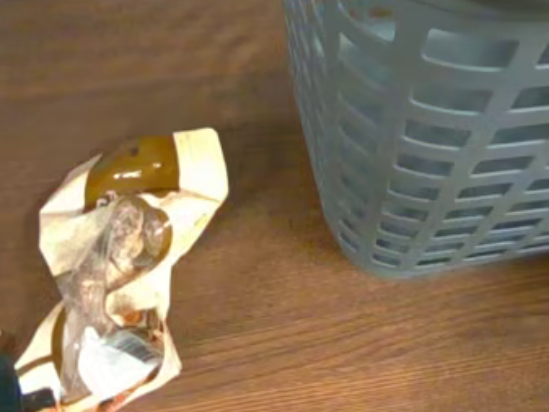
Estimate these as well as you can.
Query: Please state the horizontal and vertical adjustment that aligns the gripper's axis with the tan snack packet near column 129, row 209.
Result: 4.2 in left; 3.2 in down.
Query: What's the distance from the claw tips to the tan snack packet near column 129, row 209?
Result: Roughly 10.2 in.
